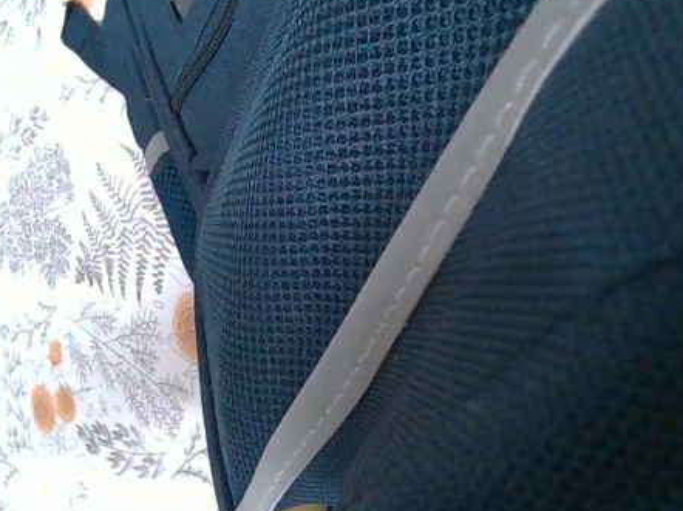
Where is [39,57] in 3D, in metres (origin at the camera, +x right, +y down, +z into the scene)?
(-0.219, -0.143, 0.441)

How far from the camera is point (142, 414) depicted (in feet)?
1.229

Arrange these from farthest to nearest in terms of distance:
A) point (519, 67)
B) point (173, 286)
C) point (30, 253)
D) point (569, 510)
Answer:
point (30, 253) → point (173, 286) → point (519, 67) → point (569, 510)

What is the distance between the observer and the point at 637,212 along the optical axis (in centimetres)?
5.0

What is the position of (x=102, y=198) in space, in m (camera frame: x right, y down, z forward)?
(-0.156, -0.037, 0.394)

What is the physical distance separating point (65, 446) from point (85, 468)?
31 millimetres

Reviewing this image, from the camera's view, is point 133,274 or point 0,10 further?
point 0,10

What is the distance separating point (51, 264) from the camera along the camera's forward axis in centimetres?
44.5

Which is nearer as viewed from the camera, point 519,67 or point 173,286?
point 519,67

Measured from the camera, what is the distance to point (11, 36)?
1.539 ft

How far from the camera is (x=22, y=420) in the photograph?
490mm

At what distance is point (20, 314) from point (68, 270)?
92 mm

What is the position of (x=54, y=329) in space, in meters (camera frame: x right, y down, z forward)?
(-0.215, 0.056, 0.446)

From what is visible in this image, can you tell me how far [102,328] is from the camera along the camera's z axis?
1.318ft

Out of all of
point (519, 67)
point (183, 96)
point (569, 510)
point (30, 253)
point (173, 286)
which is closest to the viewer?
point (569, 510)

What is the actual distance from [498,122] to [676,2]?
0.077 ft

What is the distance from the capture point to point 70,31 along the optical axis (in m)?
0.402

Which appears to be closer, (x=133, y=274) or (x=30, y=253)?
(x=133, y=274)

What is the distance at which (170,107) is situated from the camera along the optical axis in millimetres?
225

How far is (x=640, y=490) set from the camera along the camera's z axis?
0.046m

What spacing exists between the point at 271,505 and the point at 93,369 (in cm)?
34.1

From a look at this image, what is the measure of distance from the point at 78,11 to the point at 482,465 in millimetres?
426

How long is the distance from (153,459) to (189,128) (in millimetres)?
241
